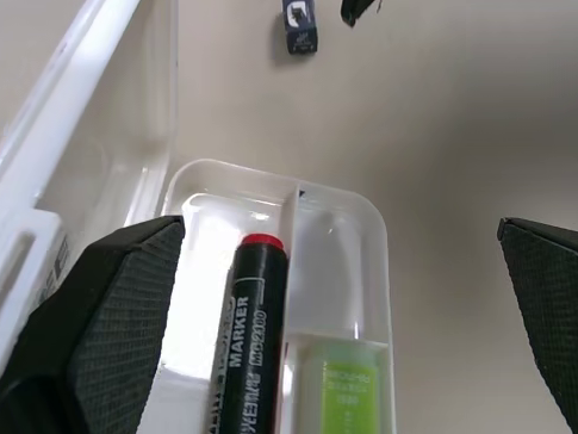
Input: How far away from the viewer does the spot at pixel [346, 265] sit?
A) 5.1 in
B) 7.5 in
Output: B
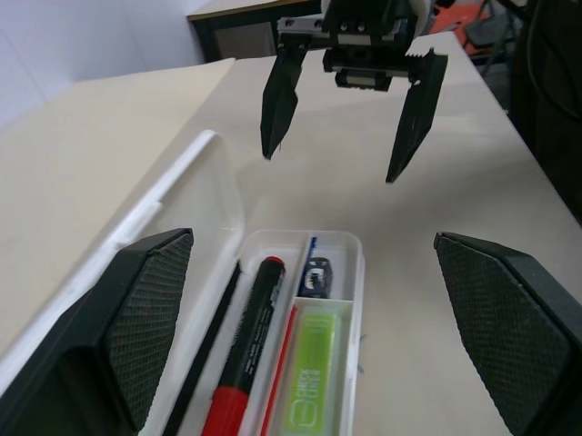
Input: How far away from the viewer does the spot at pixel [522, 322] sit?
A) 2.6 in
B) 1.4 in
C) 4.7 in
Output: A
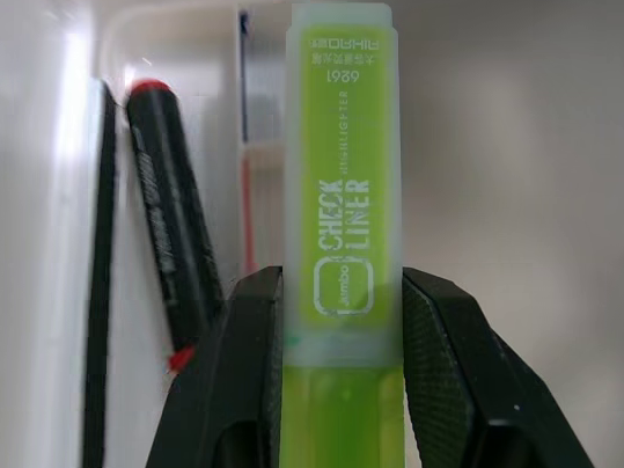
Input: How far away from the viewer does the spot at pixel [89, 273] sit?
A) 12.2 in
B) 5.7 in
C) 26.2 in
Output: B
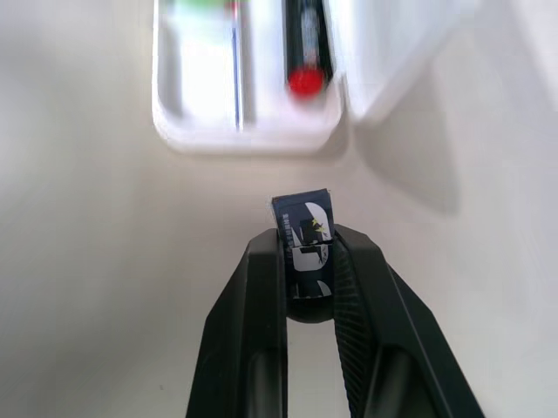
Input: How far away from the viewer does the spot at pixel [427, 204] sit?
A) 10.2 in
B) 6.6 in
Output: B
